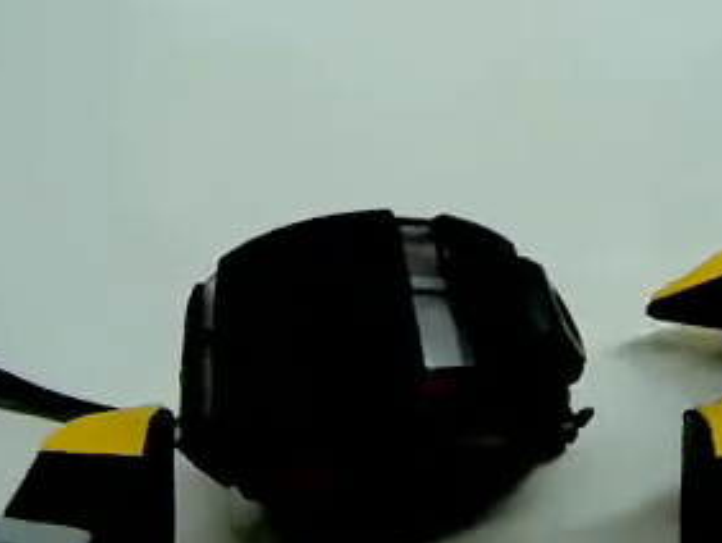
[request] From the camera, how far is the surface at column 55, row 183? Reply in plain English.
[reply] The range from the camera to the surface at column 55, row 183 is 8.2 inches.
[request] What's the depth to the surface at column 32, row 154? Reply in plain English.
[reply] From the lens, the surface at column 32, row 154 is about 8.5 inches away.
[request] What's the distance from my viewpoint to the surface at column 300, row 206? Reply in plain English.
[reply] The z-distance from the camera to the surface at column 300, row 206 is 8.2 inches.
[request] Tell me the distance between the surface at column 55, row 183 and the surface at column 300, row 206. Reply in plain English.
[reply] In the real scene, the surface at column 55, row 183 and the surface at column 300, row 206 are separated by 4.4 inches, point to point.
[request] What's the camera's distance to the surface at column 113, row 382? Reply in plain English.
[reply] From the viewpoint of this photo, the surface at column 113, row 382 is 6.3 inches away.
